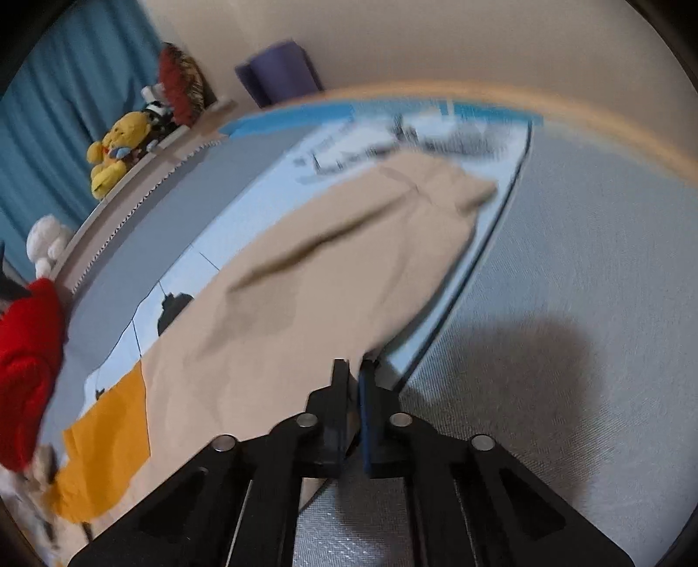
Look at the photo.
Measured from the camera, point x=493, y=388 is 0.10 meters away.
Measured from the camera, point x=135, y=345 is 0.22 meters away.
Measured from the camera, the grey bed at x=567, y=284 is 0.11 meters away.
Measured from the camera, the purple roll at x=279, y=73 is 0.60 meters away.
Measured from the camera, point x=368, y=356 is 0.13 meters away.
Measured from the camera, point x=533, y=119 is 0.18 meters away.
